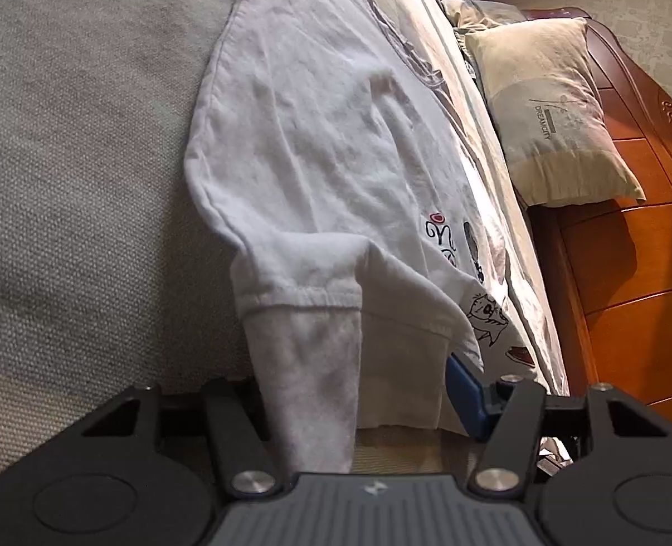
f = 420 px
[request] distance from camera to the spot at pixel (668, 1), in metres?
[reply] 1.135 m.
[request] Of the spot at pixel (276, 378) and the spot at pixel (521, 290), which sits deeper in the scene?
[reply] The spot at pixel (521, 290).
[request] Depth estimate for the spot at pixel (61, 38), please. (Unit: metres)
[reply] 0.102 m.
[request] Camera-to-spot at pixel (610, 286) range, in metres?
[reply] 0.874 m.
